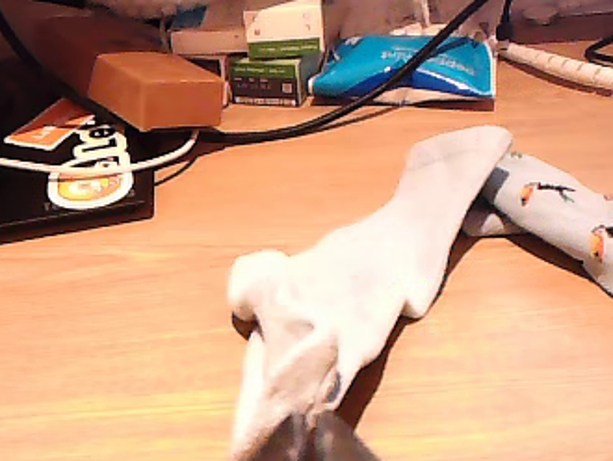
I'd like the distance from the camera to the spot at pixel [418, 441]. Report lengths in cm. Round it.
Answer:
30
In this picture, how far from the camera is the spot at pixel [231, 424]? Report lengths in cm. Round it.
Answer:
31
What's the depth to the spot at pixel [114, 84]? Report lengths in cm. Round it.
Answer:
49
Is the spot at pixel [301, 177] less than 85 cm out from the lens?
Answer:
Yes
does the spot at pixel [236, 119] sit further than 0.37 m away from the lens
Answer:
Yes
